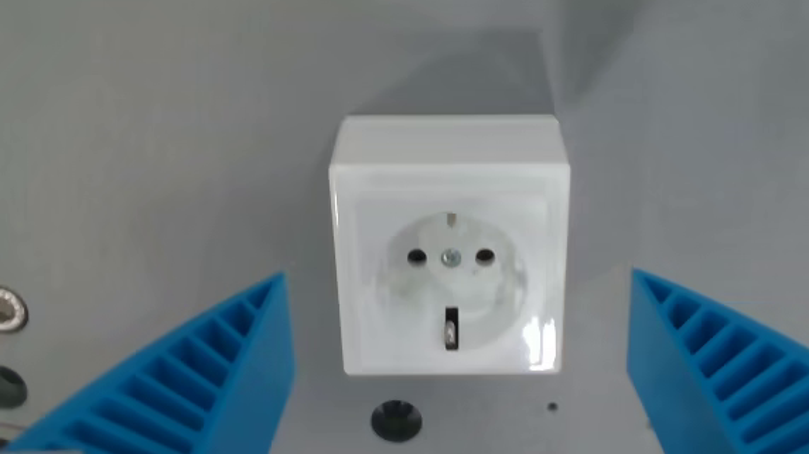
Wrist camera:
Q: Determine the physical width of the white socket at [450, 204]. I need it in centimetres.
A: About 6.0 centimetres across.
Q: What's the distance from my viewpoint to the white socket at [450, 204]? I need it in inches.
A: The white socket at [450, 204] sits about 8.4 inches away.
